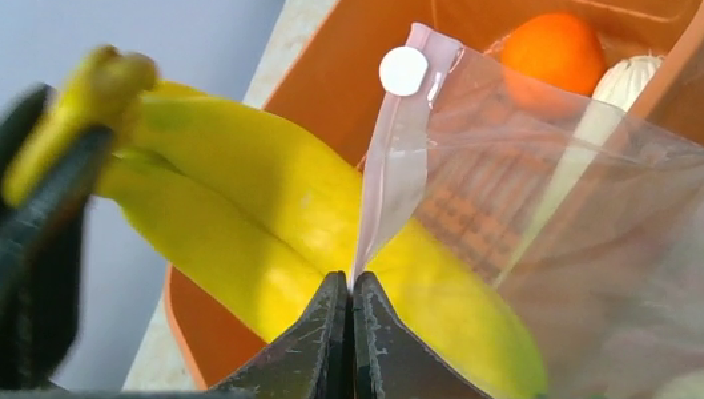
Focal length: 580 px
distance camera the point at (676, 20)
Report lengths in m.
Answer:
~0.360 metres
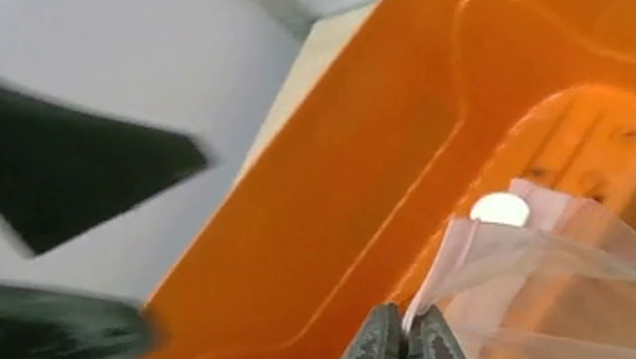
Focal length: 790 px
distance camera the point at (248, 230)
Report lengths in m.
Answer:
~0.531 metres
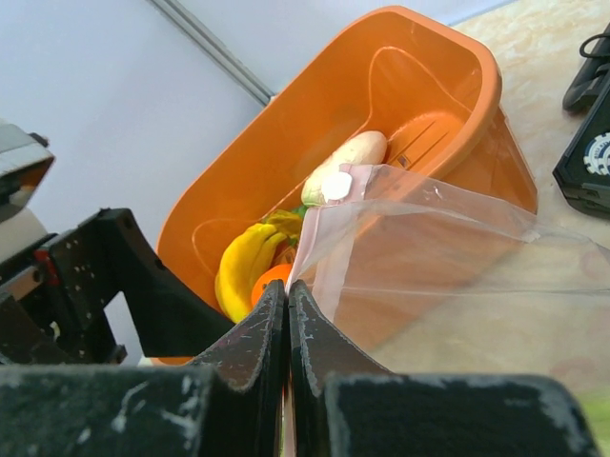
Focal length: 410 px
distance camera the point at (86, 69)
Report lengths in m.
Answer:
~0.741 metres
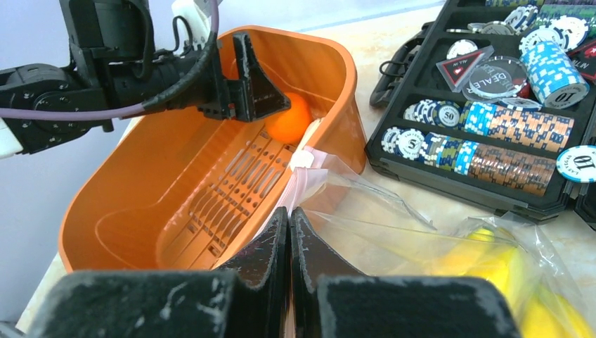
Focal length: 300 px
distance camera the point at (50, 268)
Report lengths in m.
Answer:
~0.627 metres
